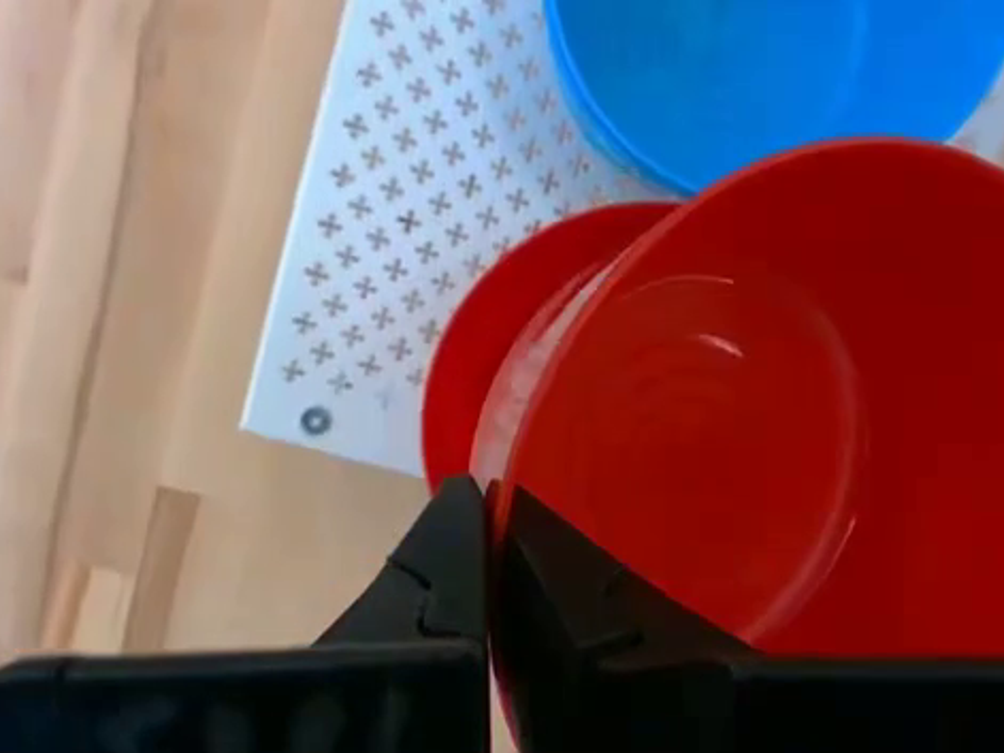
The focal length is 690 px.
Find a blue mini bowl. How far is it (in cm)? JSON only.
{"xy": [708, 84], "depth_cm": 20.7}
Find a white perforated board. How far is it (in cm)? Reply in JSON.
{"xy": [452, 163], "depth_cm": 21.9}
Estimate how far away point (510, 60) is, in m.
0.22
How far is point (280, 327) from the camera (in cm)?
22.3
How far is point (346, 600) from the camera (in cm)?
37.3
